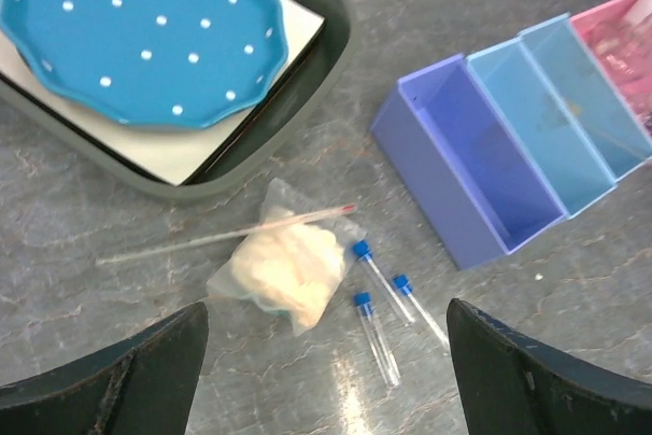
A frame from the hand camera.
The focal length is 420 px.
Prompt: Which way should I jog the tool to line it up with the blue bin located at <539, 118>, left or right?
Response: right

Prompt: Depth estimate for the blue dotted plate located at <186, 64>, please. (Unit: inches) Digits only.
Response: 12.6

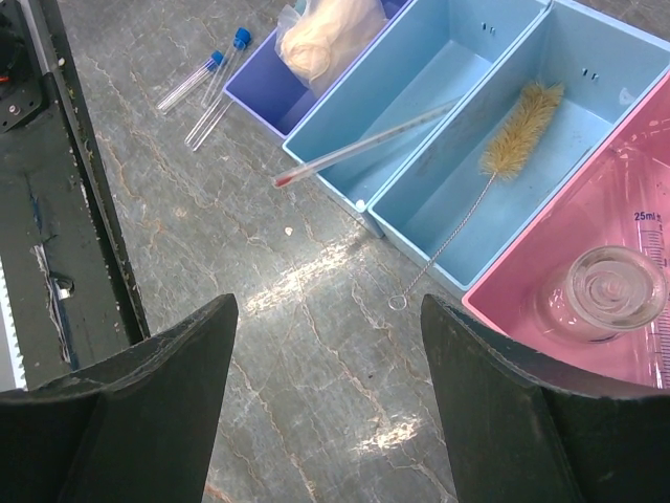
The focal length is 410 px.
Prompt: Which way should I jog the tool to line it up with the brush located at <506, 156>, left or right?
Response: right

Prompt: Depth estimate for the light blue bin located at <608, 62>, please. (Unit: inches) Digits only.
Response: 9.5

